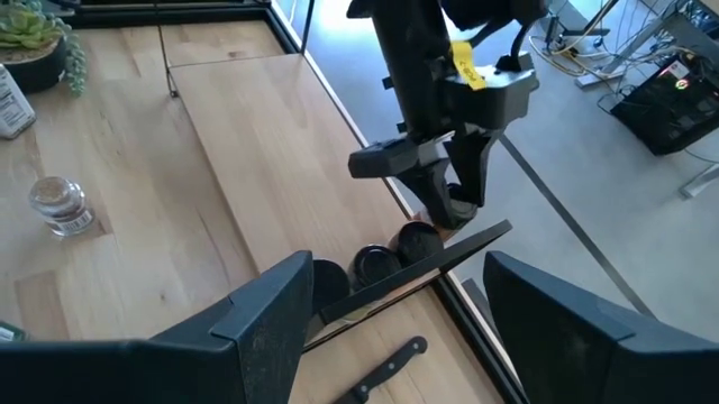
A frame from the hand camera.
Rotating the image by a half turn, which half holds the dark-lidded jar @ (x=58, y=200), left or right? right
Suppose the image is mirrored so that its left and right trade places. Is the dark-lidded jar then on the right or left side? right
